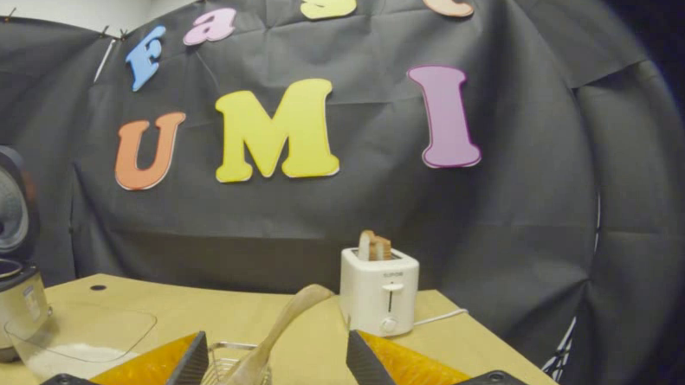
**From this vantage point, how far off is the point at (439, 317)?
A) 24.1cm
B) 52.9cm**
B

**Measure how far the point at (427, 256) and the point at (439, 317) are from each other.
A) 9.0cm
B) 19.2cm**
B

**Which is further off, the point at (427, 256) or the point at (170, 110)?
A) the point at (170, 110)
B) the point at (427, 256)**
A

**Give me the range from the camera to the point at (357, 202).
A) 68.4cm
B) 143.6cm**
A

